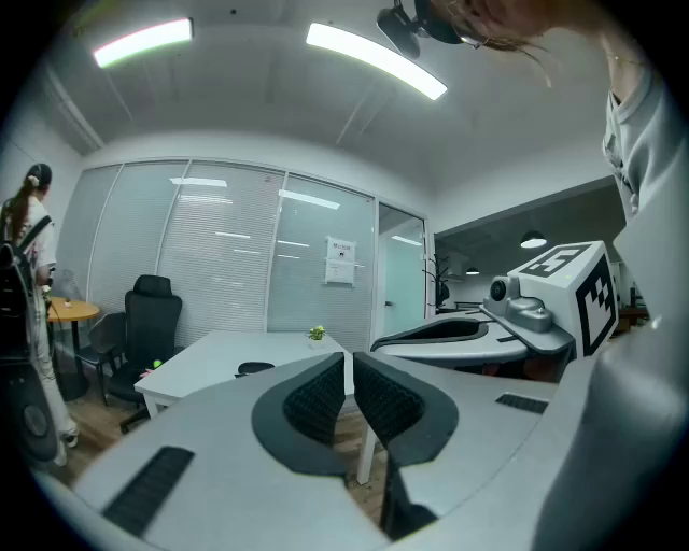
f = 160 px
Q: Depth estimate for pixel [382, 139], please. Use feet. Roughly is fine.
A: 7 feet.
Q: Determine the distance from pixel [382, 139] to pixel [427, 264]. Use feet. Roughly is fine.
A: 7 feet.
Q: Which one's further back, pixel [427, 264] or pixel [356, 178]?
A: Pixel [427, 264].
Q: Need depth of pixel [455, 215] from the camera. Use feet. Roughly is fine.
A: 6 feet.
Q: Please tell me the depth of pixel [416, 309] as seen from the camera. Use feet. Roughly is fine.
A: 7 feet.
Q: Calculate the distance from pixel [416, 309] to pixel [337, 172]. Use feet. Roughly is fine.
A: 7 feet.
